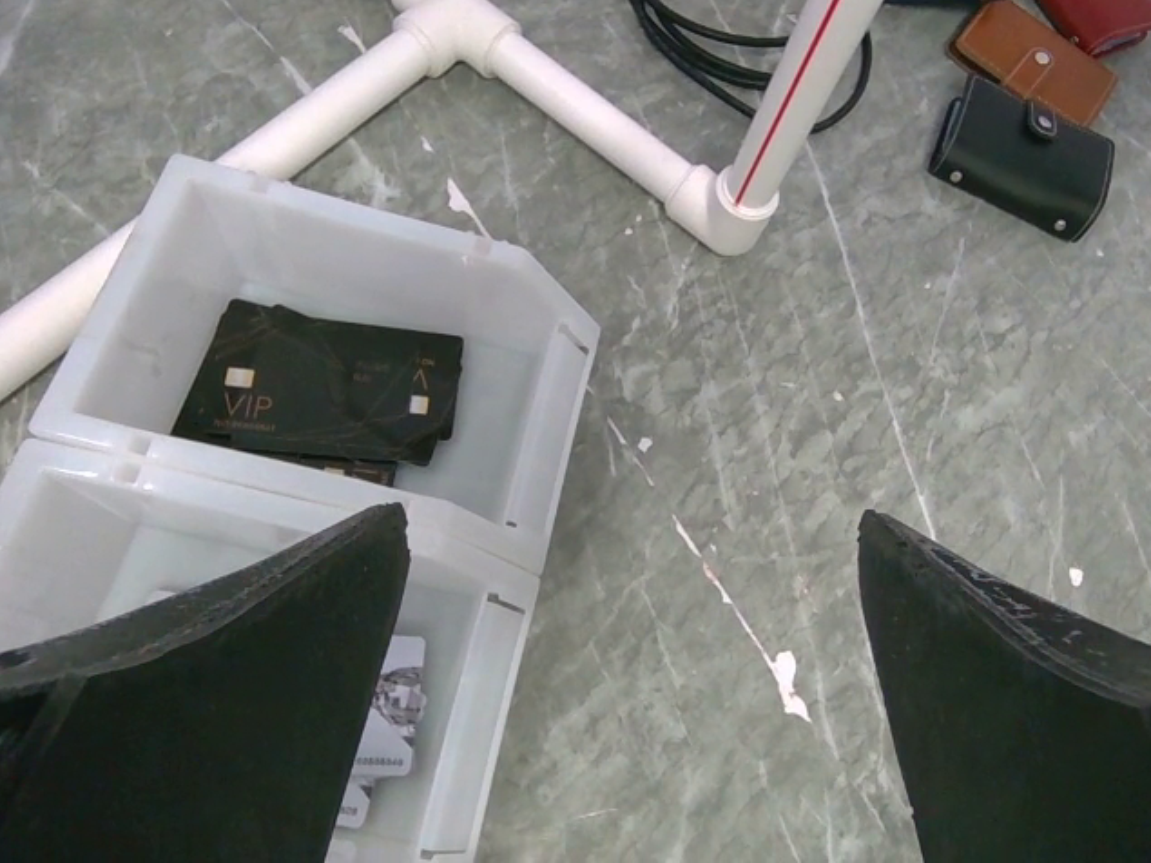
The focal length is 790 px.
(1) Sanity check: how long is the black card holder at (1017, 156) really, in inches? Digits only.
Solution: 4.4
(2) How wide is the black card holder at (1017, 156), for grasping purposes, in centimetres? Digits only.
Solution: 6.9
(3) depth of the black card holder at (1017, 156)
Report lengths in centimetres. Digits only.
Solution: 47.5
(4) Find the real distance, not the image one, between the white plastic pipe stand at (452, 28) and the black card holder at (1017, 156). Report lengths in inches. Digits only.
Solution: 13.3
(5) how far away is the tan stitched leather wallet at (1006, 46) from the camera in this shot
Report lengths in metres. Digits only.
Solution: 0.516
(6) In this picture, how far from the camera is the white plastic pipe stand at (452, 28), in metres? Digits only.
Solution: 0.414
